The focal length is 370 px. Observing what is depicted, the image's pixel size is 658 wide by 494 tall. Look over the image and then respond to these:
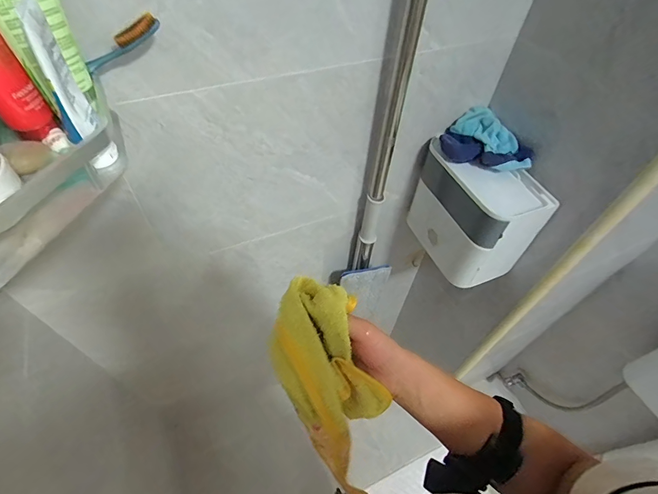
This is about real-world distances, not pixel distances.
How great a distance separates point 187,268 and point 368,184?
37.0 cm

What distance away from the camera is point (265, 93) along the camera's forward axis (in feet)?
1.57

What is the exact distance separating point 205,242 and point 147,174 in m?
0.18

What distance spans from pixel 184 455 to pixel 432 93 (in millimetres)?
1194

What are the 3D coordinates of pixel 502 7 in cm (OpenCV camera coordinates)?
(24.8, -34.3, 53.2)

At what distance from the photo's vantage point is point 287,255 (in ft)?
2.53

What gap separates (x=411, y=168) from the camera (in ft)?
2.37

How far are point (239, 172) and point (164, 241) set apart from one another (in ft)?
0.58

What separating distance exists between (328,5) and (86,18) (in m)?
0.25

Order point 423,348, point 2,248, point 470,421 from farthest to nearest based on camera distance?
point 423,348 → point 470,421 → point 2,248

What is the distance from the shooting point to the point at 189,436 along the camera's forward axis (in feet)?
3.77

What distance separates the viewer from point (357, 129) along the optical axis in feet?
1.91

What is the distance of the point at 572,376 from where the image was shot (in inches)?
44.08

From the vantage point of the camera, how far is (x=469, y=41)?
56.1 centimetres

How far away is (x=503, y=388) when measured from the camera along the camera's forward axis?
4.542ft

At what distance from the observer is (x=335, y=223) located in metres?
0.77

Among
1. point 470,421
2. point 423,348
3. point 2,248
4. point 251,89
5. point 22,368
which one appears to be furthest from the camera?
point 423,348

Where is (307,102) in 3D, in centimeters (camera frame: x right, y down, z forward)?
(-3.0, -20.0, 51.7)

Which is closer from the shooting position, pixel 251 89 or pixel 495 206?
pixel 251 89

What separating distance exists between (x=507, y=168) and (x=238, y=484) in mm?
1176

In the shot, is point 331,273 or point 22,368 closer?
point 22,368

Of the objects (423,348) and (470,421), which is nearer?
(470,421)

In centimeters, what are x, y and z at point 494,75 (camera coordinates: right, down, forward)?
(27.9, -28.9, 62.9)
